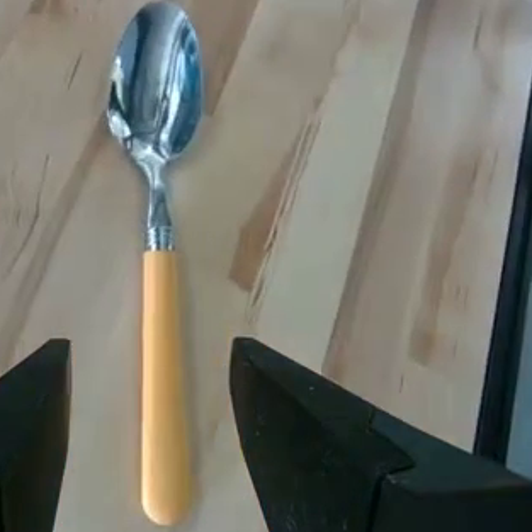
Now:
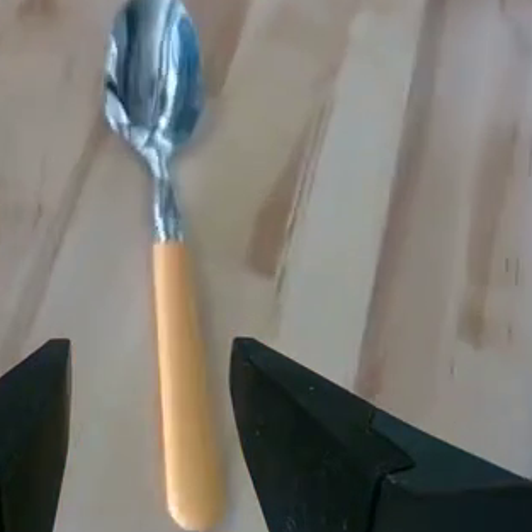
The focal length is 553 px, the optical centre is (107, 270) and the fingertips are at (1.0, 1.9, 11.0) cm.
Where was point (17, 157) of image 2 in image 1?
[20, 156]
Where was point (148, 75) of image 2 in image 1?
[152, 89]
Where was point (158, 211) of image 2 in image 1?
[151, 219]
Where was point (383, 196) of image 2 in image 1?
[356, 217]
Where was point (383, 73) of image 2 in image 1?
[365, 100]
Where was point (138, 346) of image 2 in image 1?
[122, 350]
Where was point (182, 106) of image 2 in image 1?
[182, 121]
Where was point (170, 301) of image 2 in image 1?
[157, 308]
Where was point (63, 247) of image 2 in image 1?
[57, 249]
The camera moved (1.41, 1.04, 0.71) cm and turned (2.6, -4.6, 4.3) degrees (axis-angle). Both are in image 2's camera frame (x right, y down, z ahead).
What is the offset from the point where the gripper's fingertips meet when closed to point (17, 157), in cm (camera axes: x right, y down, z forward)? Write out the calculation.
Match in image 1: (20, 156)
Lens distortion: small
Corrected for the turn = (20, 156) rotated by (-2.6, 4.6, -4.3) degrees = (58, 188)
Disparity in x = 58 − 17 = 41 px
Pixels from centre = 58 − 107 = -49 px
Depth = (focal length × move right − pixels from centre × move ahead) ÷ disparity = (553 × 1.41 − (-49) × 0.71) ÷ 41 = (779.73 − (-34.79)) ÷ 41 = 814.52 ÷ 41 = 19.9 cm
Right of the camera = (x − centre x) × depth ÷ focal length = (17 − 107) × 19.9 ÷ 553 = -3.2 cm
Down from the camera = (y − centre y) × depth ÷ focal length = (157 − 270) × 19.9 ÷ 553 = -4.1 cm
From the fingertips = (right, down, depth) − fingertips = (-3.2, -4.1, 19.9) − (1.0, 1.9, 11.0) = (-4.2, -6.0, 8.9) cm
Would the fingertips close on that exact spot? no
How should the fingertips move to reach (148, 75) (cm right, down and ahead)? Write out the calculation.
Match in image 1: (152, 89)
Lens distortion: small
Corrected for the turn = (152, 89) rotated by (-2.6, 4.6, -4.3) degrees = (183, 110)
Disparity in x = 183 − 148 = 35 px
Pixels from centre = 183 − 107 = 76 px
Depth = (focal length × move right − pixels from centre × move ahead) ÷ disparity = (553 × 1.41 − 76 × 0.71) ÷ 35 = (779.73 − 53.96) ÷ 35 = 725.77 ÷ 35 = 20.7 cm
Right of the camera = (x − centre x) × depth ÷ focal length = (148 − 107) × 20.7 ÷ 553 = 1.5 cm
Down from the camera = (y − centre y) × depth ÷ focal length = (75 − 270) × 20.7 ÷ 553 = -7.3 cm
From the fingertips = (right, down, depth) − fingertips = (1.5, -7.3, 20.7) − (1.0, 1.9, 11.0) = (0.5, -9.2, 9.7) cm
Would the fingertips close on that exact spot? no
